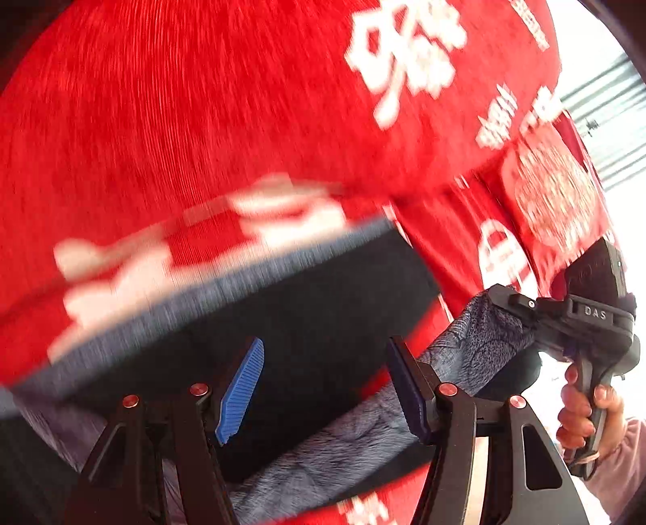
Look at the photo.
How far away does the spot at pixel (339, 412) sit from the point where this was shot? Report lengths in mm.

Somewhere near 199 millimetres.

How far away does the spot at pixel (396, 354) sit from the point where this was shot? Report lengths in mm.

Somewhere near 97 millimetres.

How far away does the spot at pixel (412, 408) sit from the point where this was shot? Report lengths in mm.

Somewhere near 75 millimetres.

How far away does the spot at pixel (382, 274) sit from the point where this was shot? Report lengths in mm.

Somewhere near 280 millimetres.

